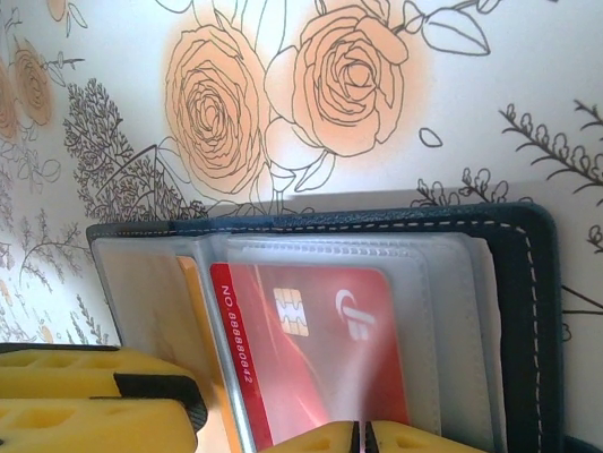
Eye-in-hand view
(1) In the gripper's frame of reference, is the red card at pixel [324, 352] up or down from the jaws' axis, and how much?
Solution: 1.6 centimetres up
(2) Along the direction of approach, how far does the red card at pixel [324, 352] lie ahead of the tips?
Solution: 1.0 centimetres
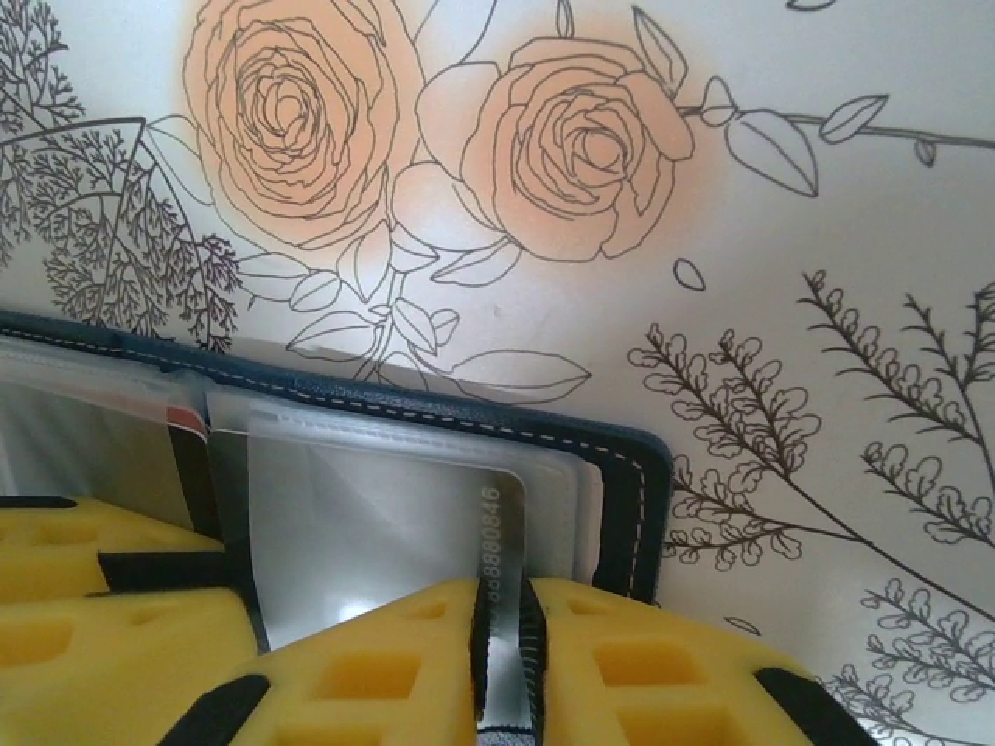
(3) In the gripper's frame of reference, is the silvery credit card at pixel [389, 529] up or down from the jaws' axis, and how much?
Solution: 0.8 centimetres up
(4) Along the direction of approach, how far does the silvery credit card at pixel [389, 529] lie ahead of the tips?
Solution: 0.8 centimetres
